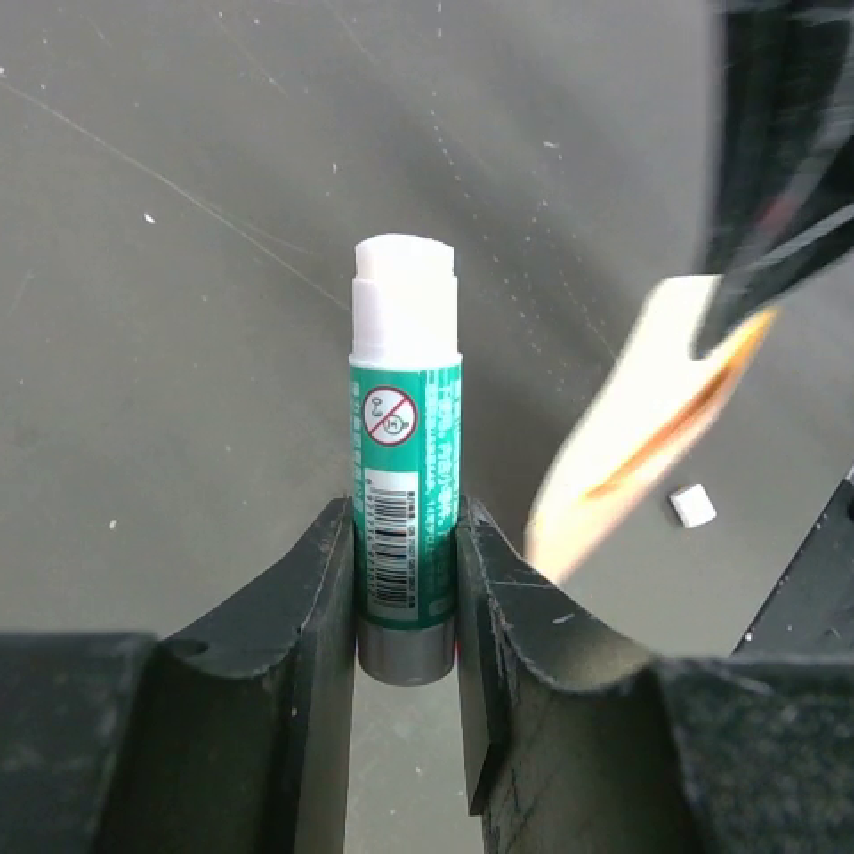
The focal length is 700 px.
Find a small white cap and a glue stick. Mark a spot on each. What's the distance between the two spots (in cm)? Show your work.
Small white cap: pixel (406, 283), depth ≈ 11.2 cm
Glue stick: pixel (402, 360), depth ≈ 11.4 cm
Gap across the image ≈ 1.2 cm
Depth gap = 11.4 − 11.2 = 0.2 cm
Distance = √(gap across the image² + depth gap²) = √(1.2² + 0.2²) = 1.2 cm
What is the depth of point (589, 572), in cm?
39.4
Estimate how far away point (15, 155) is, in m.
0.348
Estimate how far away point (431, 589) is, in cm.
12.4
